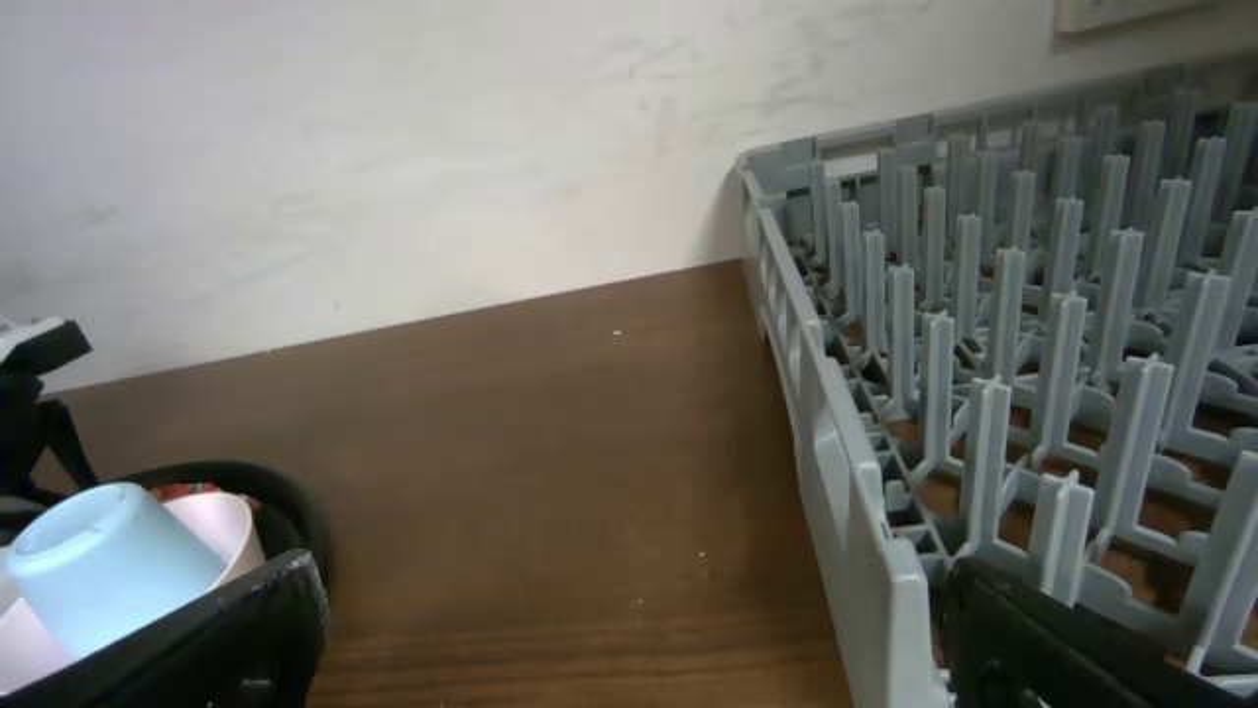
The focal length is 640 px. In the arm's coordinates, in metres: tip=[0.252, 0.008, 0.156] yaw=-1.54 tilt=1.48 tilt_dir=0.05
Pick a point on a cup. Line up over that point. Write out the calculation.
Cup: pixel (109, 571)
Where the gripper would land: below the image
Error right in the image: about -0.264 m
Error up in the image: about 0.135 m
Image right, in the arm's axes = (cos(yaw), sin(yaw)) = (cos(-1.54), sin(-1.54)) = (0.031, -1.000)
Image up, in the arm's axes = (-sin(yaw), cos(yaw)) = (1.000, 0.031)
Move = error right * image right + error up * image up = -0.264 * (0.031, -1.000) + 0.135 * (1.000, 0.031) = (0.127, 0.268) m
Target = tip + move = (0.252, 0.008) + (0.127, 0.268) = (0.379, 0.276) m
Distance to move = sqrt(0.127^2 + 0.268^2) = 0.297 m
Lined up to begin with (within 0.02 m)? 0.297 >= 0.02, so no
